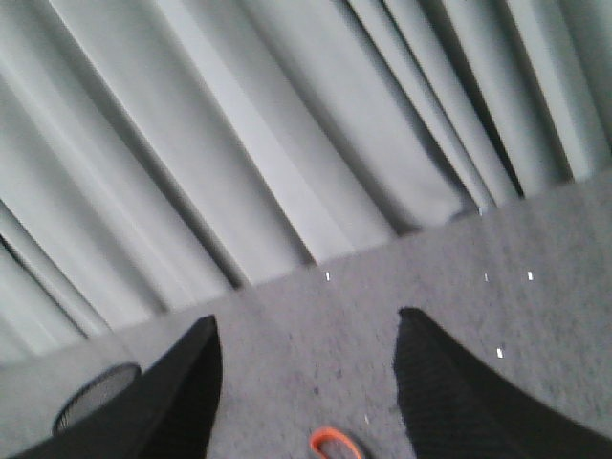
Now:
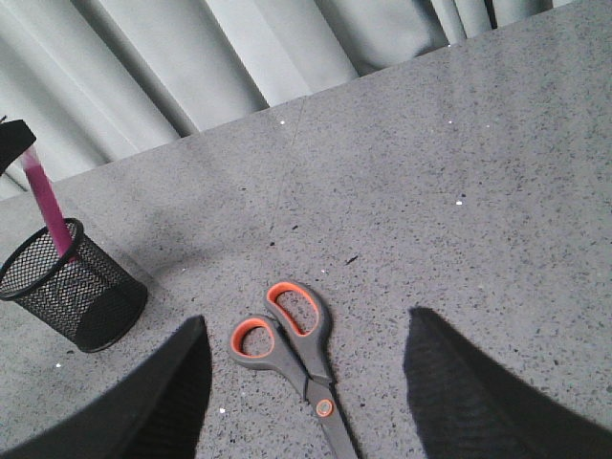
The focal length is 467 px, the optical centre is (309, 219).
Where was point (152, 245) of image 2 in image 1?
hidden
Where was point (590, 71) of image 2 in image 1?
out of view
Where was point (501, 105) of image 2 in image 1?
[533, 263]
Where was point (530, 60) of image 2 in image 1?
[556, 224]
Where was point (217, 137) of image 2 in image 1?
[268, 289]
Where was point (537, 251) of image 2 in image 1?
[582, 400]
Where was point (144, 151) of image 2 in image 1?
[200, 302]
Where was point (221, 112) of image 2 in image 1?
[273, 267]
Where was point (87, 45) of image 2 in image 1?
[165, 210]
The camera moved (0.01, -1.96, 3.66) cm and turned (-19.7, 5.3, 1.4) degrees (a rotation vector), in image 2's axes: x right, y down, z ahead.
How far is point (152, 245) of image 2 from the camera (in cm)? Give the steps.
In image 1: hidden, so can't triangulate
Depth: about 52.6 cm
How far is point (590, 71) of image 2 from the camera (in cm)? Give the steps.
In image 1: out of view, so can't triangulate
Depth: about 40.2 cm
